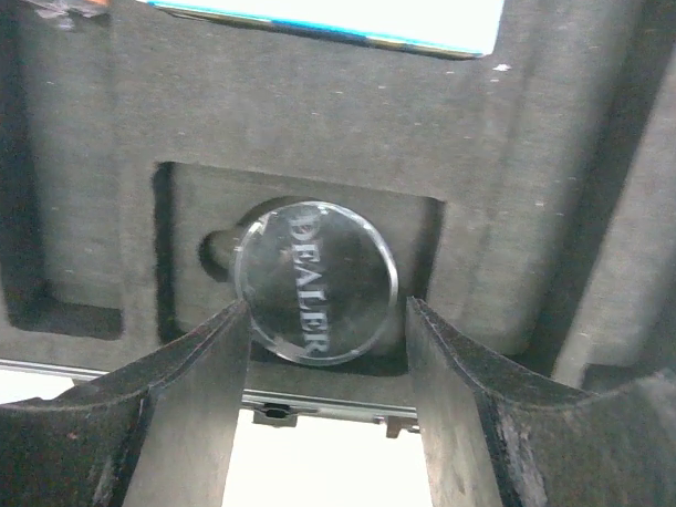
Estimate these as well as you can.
Query: In terms of distance to the camera, which is greater: the point at (499, 240) or the point at (250, 93)?
Result: point at (499, 240)
Query: Compute the depth of the point at (234, 317) in camera coordinates. I need it in m. Number only.
Result: 0.124
Query: Tell which is farther away: the point at (76, 409) or the point at (584, 261).
Result: point at (584, 261)
Query: the point at (280, 120) vs the point at (484, 370), which is further away
Result: point at (280, 120)
